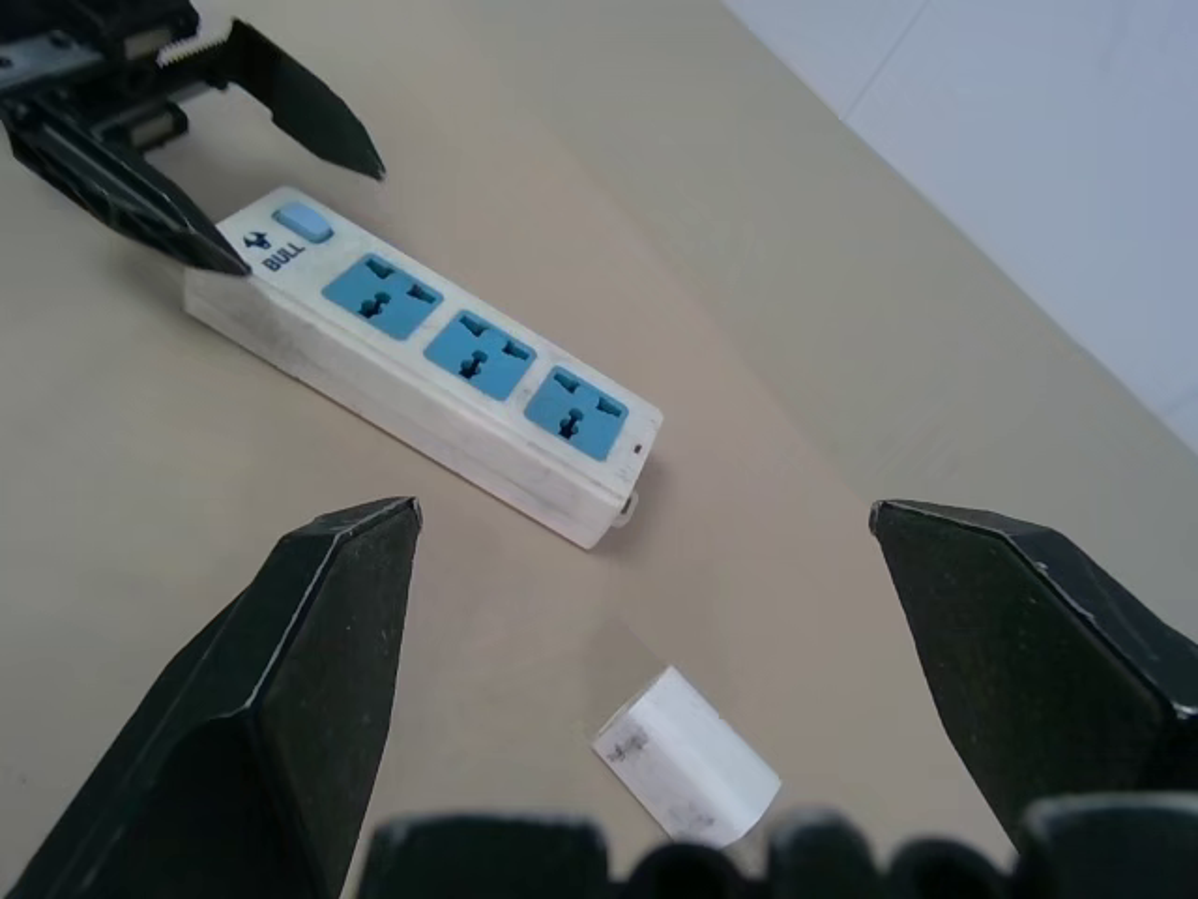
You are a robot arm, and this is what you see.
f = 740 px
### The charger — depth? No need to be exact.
Approximately 21 cm

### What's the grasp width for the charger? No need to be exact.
Approximately 5 cm

